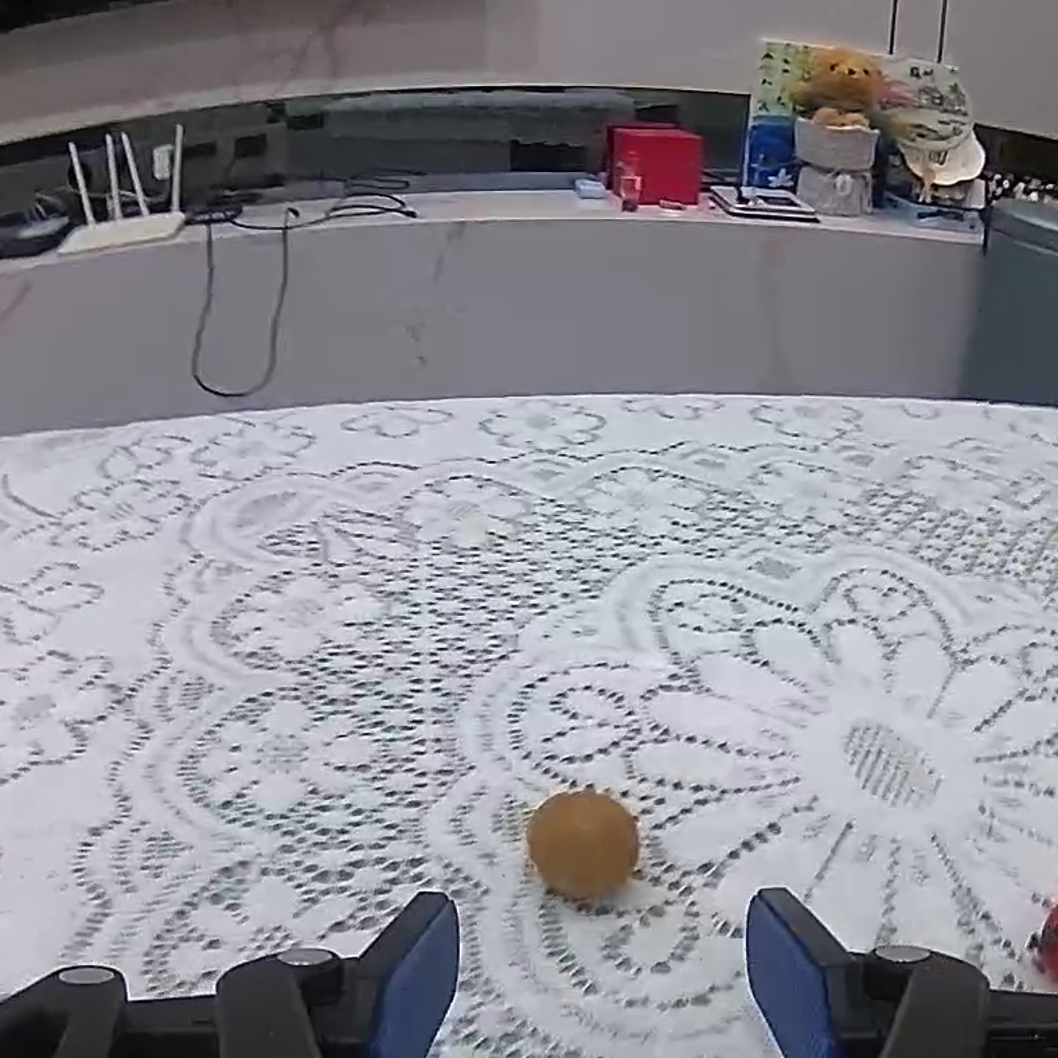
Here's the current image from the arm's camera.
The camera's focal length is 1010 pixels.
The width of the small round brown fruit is 2.8 centimetres.
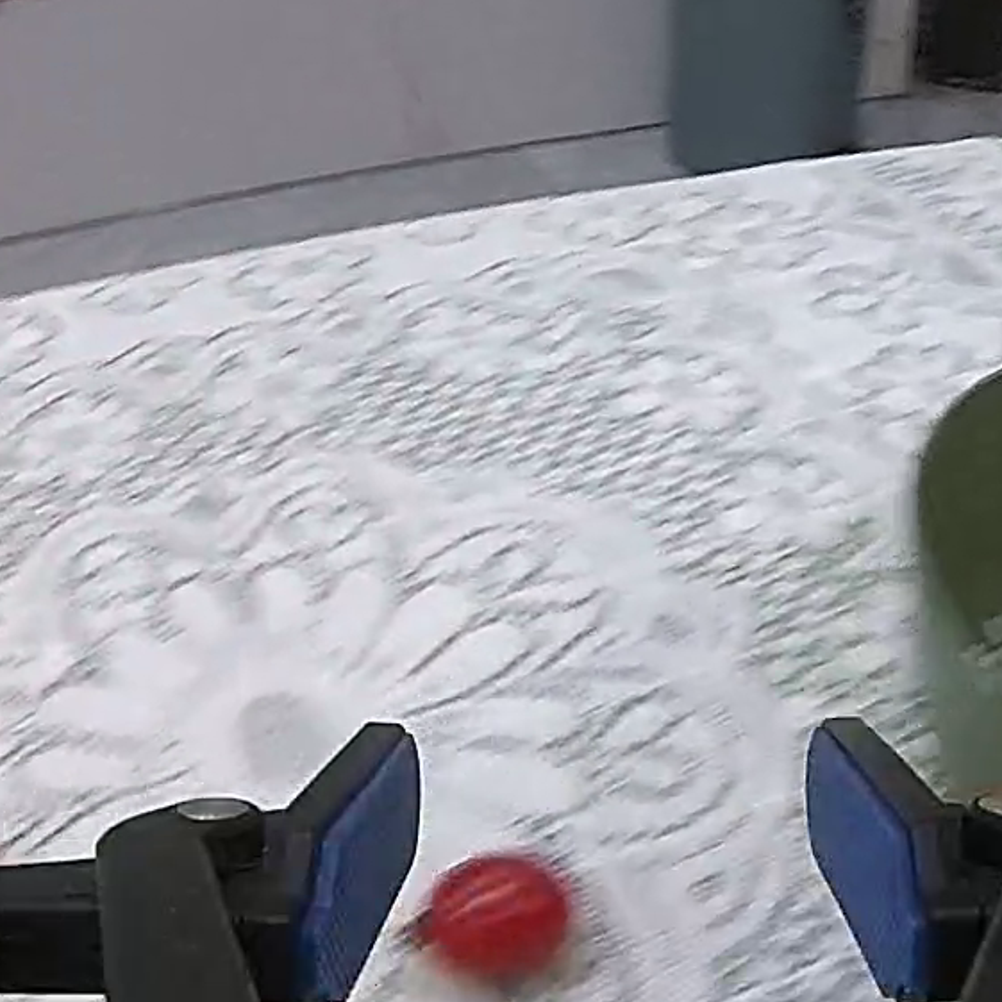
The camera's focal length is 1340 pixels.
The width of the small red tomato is 3.1 centimetres.
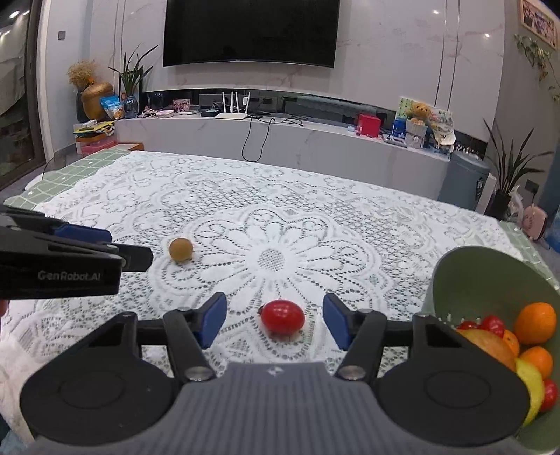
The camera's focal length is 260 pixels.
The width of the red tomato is 3.2 centimetres.
